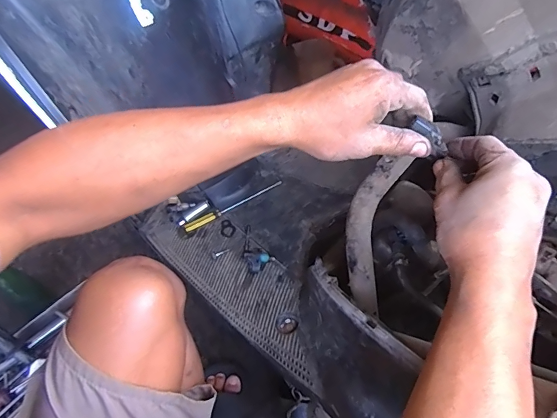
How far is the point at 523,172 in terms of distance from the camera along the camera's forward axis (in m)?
0.267

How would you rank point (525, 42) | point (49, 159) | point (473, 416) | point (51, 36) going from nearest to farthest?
1. point (473, 416)
2. point (49, 159)
3. point (525, 42)
4. point (51, 36)

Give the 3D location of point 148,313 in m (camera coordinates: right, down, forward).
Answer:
(-0.131, 0.106, 0.405)

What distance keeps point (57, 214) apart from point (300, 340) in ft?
1.013

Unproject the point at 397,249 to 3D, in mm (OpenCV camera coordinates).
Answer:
(119, 40, 389)

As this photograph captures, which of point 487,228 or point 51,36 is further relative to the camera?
point 51,36

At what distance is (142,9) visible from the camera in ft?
1.652

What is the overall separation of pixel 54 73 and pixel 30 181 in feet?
0.832

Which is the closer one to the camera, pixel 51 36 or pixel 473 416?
pixel 473 416

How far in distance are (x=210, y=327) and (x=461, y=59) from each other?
68.6 centimetres

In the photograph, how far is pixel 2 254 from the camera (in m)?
0.306

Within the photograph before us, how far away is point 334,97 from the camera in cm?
30.7

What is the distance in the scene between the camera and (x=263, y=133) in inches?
12.50

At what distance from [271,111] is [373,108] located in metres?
0.081

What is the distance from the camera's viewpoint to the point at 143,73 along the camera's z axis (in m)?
0.550

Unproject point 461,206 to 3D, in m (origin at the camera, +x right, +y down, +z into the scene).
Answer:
(0.132, -0.002, 0.278)

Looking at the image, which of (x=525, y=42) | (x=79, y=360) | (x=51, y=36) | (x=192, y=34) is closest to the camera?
(x=525, y=42)

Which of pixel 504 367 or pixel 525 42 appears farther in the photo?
pixel 525 42

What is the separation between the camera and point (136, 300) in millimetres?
400

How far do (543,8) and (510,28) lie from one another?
0.028m

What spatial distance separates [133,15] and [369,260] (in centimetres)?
41.6

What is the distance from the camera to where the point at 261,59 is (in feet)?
2.245

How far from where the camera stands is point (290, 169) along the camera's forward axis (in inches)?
29.27
